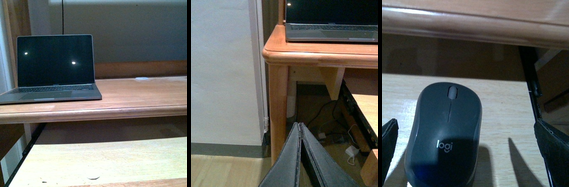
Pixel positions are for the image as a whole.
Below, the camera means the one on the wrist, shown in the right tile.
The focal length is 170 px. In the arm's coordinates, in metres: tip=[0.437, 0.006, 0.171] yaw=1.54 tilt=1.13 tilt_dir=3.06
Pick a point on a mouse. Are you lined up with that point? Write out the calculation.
Mouse: at (445, 132)
Where the gripper would land, going straight down: (459, 135)
Gap right in the image ≈ -0.010 m
Gap up in the image ≈ 0.002 m
Image right, in the arm's axes = (cos(yaw), sin(yaw)) = (cos(1.54), sin(1.54)) = (0.031, 1.000)
Image up, in the arm's axes = (-sin(yaw), cos(yaw)) = (-1.000, 0.031)
Move = gap right · image right + gap up · image up = -0.010 · (0.031, 1.000) + 0.002 · (-1.000, 0.031) = (-0.002, -0.010) m
Target = tip + move = (0.437, 0.006) + (-0.002, -0.010) = (0.435, -0.004) m
Distance to move = √((-0.002)² + (-0.010)²) = 0.010 m
Lined up (within 0.02 m)? 0.010 < 0.02, so yes
